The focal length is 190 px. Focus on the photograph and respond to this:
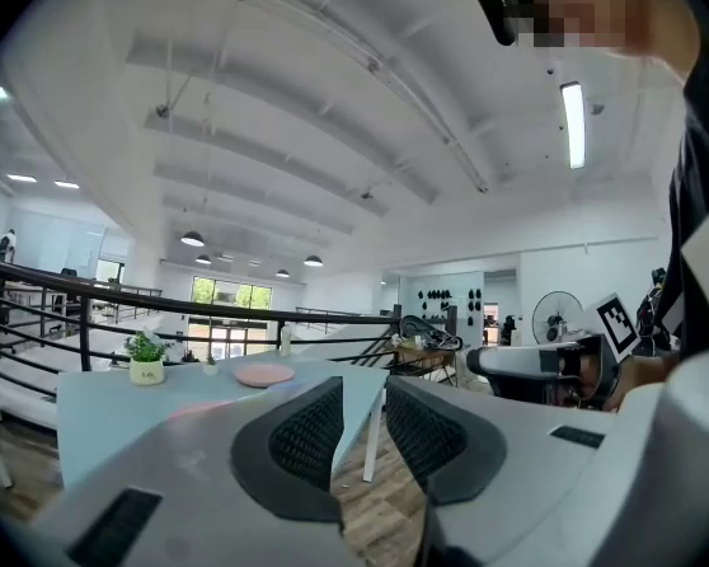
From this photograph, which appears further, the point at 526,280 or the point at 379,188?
the point at 379,188

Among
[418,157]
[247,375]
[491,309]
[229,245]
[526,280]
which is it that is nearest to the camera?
[247,375]

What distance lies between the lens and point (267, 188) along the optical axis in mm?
4178

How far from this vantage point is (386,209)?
478.7 cm

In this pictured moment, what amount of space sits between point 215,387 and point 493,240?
12.331 feet

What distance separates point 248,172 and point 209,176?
3.298 feet

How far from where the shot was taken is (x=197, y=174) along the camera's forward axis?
11.056 feet

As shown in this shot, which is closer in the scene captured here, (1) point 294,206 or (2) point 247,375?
(2) point 247,375

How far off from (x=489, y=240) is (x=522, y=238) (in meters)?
0.554

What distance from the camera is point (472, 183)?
3.088 meters

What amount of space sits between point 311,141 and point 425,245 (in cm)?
295.1

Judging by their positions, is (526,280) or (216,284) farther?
(216,284)

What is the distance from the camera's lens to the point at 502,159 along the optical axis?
2.219 metres

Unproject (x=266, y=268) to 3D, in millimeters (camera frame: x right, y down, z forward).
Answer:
(-3185, -527, 6626)

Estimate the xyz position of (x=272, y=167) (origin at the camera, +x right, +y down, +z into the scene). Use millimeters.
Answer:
(-1581, -2216, 3218)

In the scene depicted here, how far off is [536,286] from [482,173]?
2025mm

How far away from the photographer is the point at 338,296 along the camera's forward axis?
20.165 feet

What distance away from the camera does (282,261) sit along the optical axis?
22.260 feet

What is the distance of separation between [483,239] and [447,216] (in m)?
0.932

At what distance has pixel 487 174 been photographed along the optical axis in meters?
2.592

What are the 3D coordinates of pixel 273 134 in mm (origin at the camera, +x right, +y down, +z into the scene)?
(-1386, -2514, 2654)

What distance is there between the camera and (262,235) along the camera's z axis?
619.6cm

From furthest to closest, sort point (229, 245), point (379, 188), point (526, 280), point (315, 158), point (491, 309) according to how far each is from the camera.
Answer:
1. point (229, 245)
2. point (491, 309)
3. point (379, 188)
4. point (315, 158)
5. point (526, 280)
